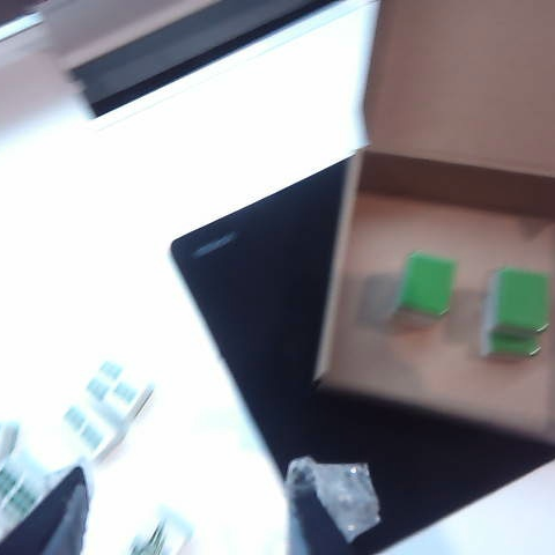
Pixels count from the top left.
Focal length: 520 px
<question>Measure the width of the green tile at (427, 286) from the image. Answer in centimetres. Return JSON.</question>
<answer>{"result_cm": 3.4}</answer>
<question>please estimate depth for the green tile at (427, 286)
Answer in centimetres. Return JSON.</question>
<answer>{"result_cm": 37.2}</answer>
